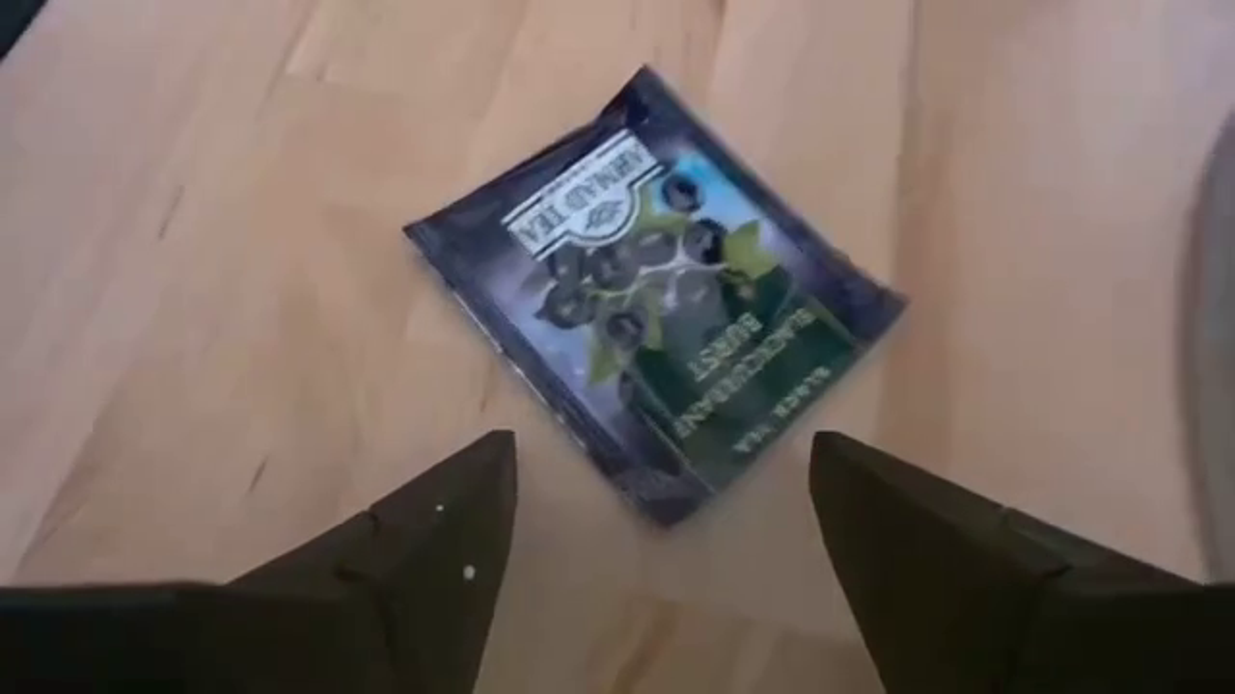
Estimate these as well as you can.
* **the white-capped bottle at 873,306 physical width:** white-capped bottle not found
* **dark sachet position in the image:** 649,367
